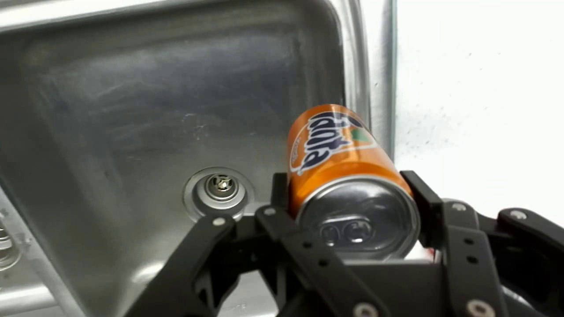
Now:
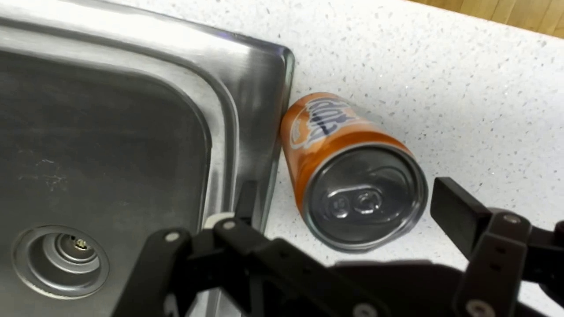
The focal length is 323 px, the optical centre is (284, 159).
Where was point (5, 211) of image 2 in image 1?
[169, 167]
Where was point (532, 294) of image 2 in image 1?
out of view
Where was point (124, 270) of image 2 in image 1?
[266, 192]
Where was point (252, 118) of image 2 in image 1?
out of view
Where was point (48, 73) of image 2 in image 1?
[174, 38]
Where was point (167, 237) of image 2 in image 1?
on the gripper
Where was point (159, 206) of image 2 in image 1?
[281, 127]
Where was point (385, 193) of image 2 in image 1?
moved
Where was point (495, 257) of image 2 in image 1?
on the gripper
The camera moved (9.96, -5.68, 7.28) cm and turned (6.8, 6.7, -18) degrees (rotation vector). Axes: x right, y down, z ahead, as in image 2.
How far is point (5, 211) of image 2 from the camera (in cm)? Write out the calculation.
Match in image 1: (169, 167)
Lens distortion: small
Corrected for the turn = (169, 167) rotated by (-6.8, -6.7, 18) degrees = (122, 162)
Disparity in x = 122 − 5 = 117 px
Pixels from centre = 122 − 284 = -162 px
Depth = (focal length × move right − pixels from centre × move ahead) ÷ disparity = (323 × 9.96 − (-162) × 7.28) ÷ 117 = (3217.08 − (-1179.36)) ÷ 117 = 4396.44 ÷ 117 = 37.6 cm
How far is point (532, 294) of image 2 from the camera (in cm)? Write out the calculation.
Match in image 1: out of view, so can't triangulate
Estimated depth ≈ 31.9 cm
